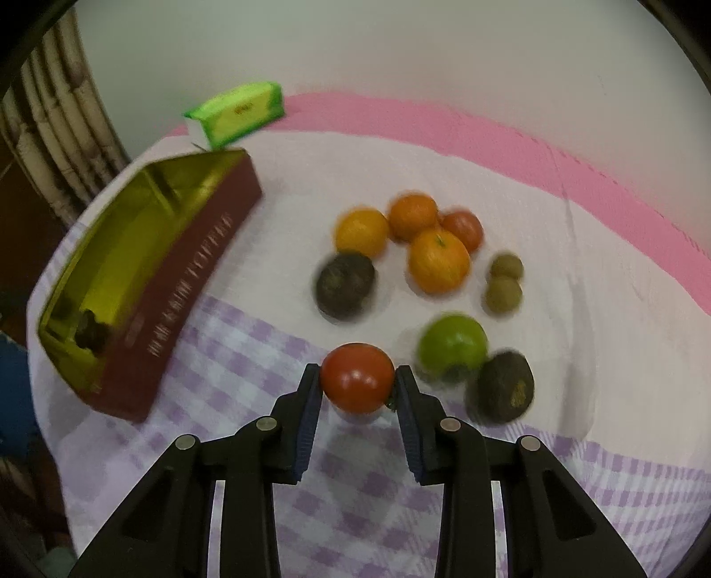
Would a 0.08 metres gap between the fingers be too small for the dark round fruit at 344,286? no
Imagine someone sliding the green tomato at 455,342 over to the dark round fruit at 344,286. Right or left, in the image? left
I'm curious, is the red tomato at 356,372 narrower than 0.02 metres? no
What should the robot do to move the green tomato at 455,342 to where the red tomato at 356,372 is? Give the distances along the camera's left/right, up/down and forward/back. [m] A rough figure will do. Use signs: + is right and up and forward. [-0.05, -0.01, -0.02]
